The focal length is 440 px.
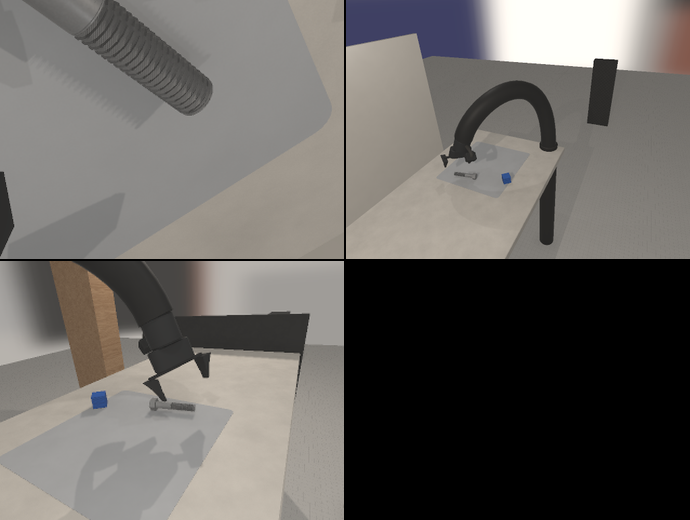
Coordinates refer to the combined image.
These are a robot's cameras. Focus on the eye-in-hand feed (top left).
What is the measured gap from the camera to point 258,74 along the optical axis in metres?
0.174

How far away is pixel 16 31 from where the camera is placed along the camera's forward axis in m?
0.134

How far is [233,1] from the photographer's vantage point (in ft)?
0.491

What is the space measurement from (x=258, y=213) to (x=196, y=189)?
1.93 inches

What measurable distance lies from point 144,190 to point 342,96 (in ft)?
0.327

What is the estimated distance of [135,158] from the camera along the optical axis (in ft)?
0.605

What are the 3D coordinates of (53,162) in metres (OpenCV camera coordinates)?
(-0.047, 0.013, 0.173)

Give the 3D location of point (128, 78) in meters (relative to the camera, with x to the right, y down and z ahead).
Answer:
(-0.016, -0.018, 0.157)

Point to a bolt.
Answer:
[86, 16]

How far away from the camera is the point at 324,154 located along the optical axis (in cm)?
22.2

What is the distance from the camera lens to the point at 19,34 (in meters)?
0.135

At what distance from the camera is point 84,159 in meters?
0.176

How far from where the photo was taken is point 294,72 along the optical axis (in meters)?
0.179
